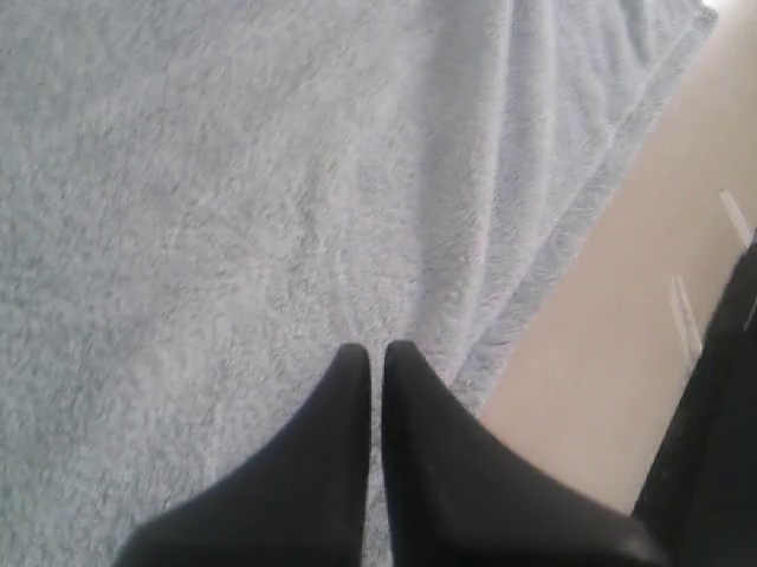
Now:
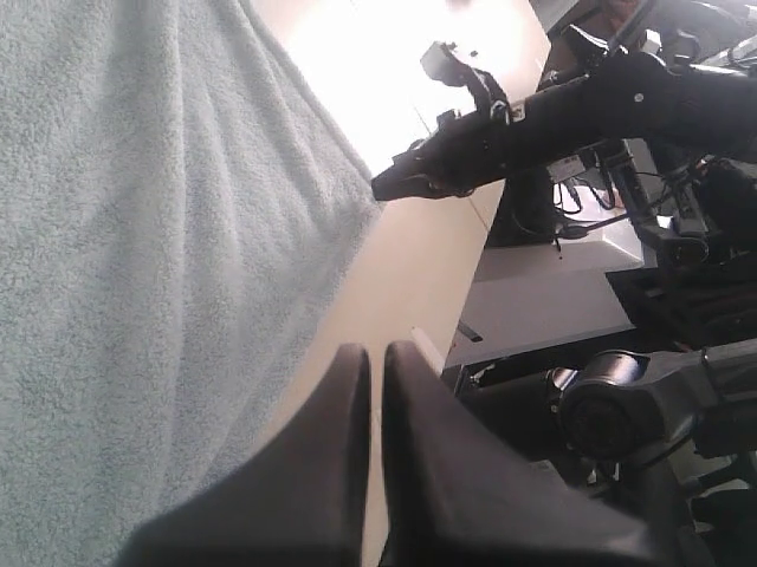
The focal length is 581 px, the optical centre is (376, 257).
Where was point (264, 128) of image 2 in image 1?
out of view
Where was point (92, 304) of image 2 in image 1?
[419, 97]
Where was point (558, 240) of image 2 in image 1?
out of view
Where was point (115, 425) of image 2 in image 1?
[436, 227]
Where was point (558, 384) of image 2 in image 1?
out of view
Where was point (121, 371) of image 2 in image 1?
[442, 173]
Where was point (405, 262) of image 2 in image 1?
[724, 107]
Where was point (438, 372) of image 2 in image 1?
[745, 246]
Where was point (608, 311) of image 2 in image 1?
out of view
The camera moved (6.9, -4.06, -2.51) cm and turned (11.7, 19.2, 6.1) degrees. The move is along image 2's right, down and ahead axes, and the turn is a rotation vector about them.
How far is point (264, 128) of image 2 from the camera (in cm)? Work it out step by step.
Same point in image 1: out of view, so can't triangulate
Depth by eye ≈ 48.1 cm
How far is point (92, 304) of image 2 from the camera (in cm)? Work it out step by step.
Same point in image 1: (419, 97)
Lens distortion: small
Without the rotation = (419, 97) rotated by (-11.7, -19.2, -6.1) degrees = (211, 224)
Shift in x = 211 − 92 = 119 px
Pixels from centre = 211 − 376 = -165 px
Depth = (focal length × move right − pixels from centre × move ahead) / shift = (581 × 6.9 − (-165) × (-2.51)) / 119 = (4008.9 − 414.15) / 119 = 3594.75 / 119 = 30.2 cm
